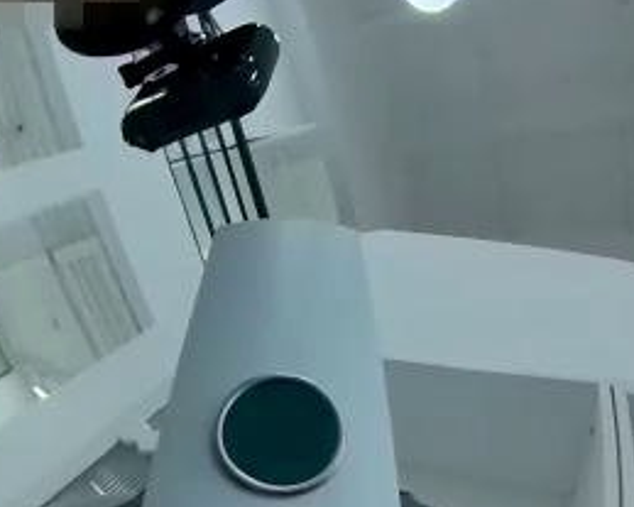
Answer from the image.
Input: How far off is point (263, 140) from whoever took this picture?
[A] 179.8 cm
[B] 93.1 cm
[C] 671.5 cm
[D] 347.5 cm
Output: D
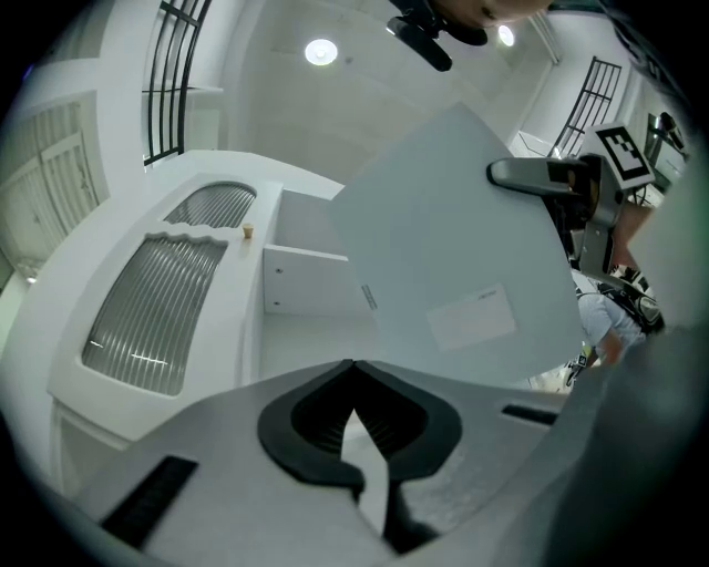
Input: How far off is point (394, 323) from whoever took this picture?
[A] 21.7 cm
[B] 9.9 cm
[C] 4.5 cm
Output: A
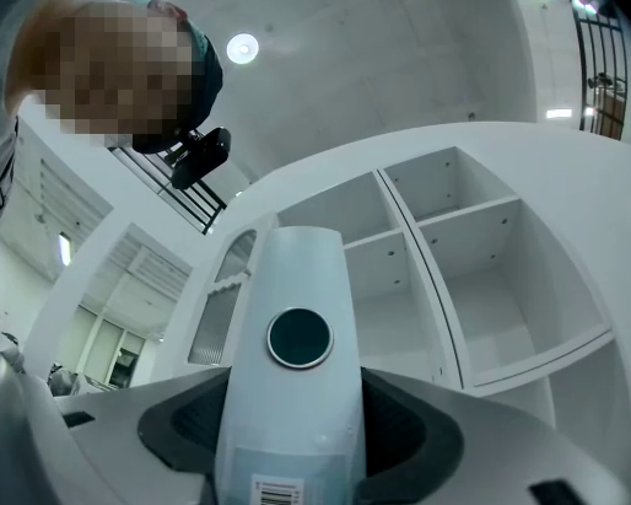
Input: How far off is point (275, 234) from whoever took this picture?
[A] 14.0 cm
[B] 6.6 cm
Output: A
